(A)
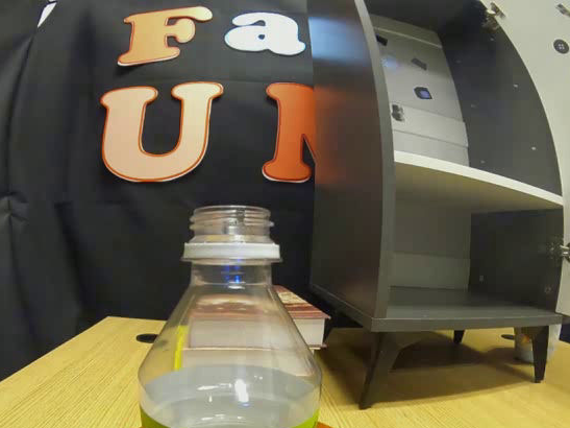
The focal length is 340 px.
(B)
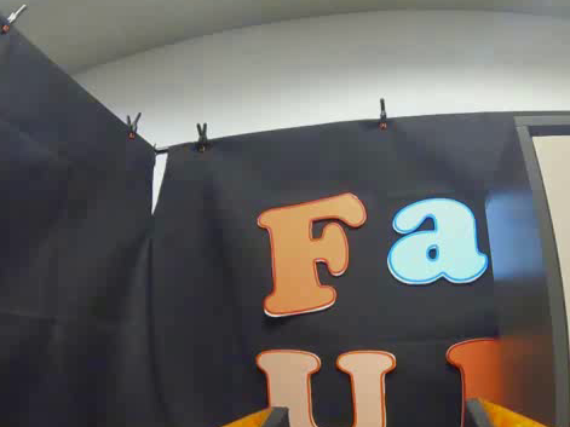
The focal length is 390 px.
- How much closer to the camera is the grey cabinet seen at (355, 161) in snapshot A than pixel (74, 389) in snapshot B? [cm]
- 19.3 centimetres
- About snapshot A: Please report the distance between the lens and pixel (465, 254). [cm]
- approximately 66.1 centimetres
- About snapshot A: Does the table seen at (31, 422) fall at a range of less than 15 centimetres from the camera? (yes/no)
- no
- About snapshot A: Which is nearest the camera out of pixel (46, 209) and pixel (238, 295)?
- pixel (238, 295)
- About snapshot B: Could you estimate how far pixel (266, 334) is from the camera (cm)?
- approximately 87.3 centimetres
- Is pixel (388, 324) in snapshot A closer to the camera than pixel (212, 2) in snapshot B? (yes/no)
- yes
